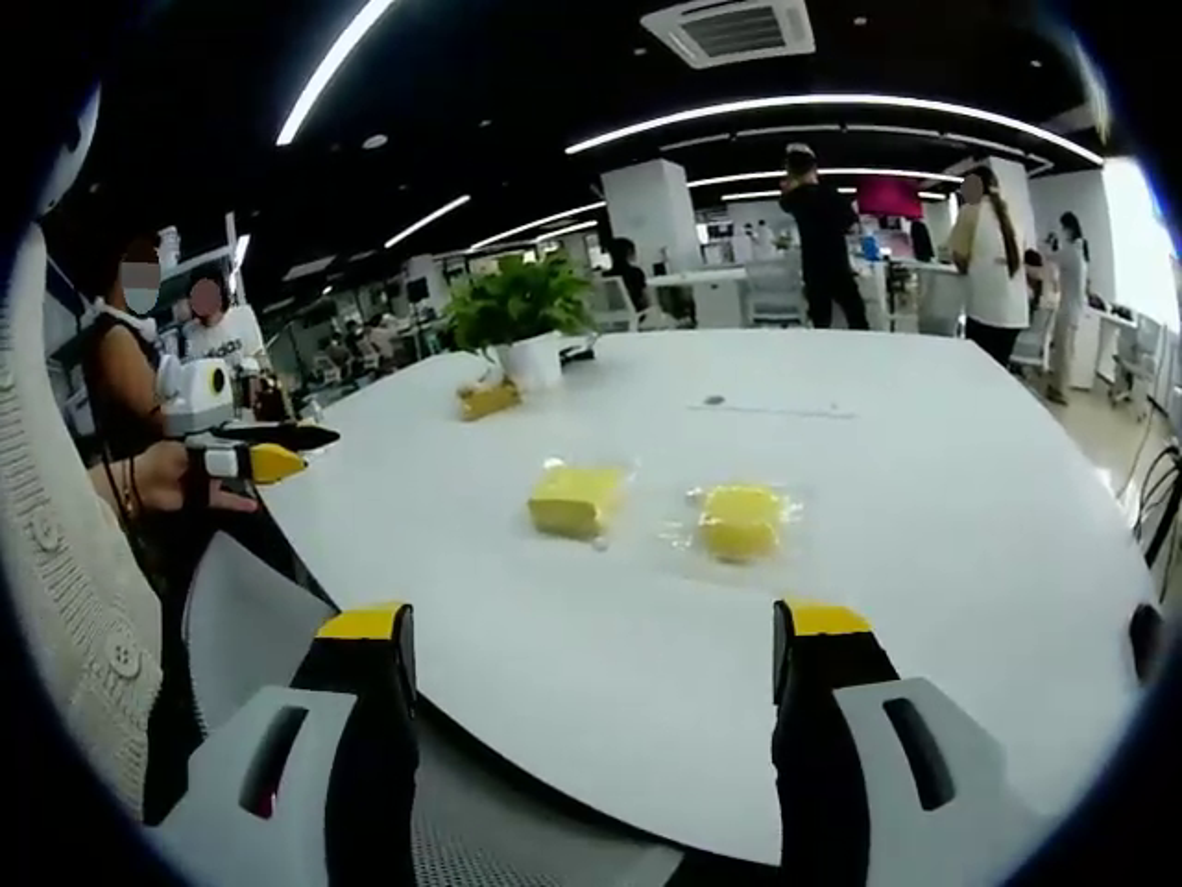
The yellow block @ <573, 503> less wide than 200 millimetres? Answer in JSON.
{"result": true}
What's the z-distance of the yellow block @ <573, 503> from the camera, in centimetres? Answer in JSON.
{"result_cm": 40}
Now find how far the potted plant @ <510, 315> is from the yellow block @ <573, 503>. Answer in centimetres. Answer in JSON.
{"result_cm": 54}
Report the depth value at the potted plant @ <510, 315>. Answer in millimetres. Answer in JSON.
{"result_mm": 794}
